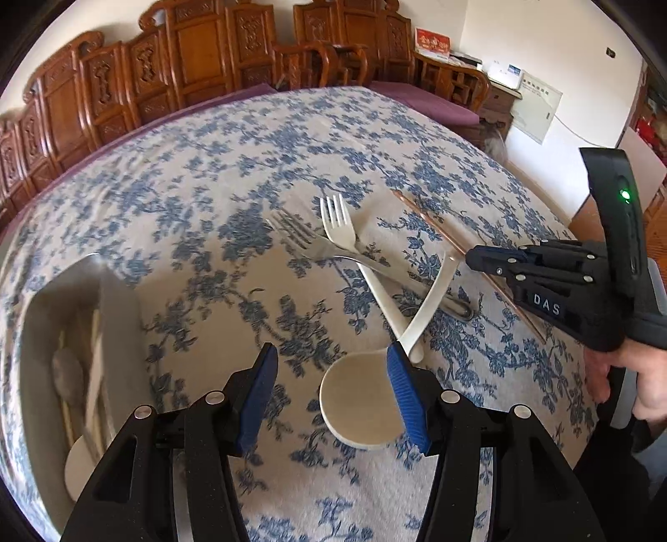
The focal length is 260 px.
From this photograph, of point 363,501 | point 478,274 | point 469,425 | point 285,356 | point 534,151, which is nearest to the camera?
point 469,425

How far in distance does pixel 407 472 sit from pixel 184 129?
0.585m

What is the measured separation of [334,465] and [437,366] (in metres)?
0.094

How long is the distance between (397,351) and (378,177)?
0.230 meters

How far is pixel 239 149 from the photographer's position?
0.307m

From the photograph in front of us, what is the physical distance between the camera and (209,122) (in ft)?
1.250

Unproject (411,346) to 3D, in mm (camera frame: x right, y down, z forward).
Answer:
(50, 40, 154)

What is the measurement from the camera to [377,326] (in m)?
0.175

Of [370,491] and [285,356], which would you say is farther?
[285,356]

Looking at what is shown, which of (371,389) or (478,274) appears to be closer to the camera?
(371,389)

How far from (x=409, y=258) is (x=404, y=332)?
0.075 m

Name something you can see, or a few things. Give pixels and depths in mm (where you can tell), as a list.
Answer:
- metal tray (42, 333)
- cream plastic spoon (360, 409): 121 mm

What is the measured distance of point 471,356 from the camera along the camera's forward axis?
16.3 cm

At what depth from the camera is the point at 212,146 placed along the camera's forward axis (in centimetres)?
31.7

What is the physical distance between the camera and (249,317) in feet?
0.567

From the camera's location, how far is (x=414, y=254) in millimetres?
213

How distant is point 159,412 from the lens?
0.127m

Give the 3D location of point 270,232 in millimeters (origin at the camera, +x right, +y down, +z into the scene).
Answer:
(-55, -45, 218)
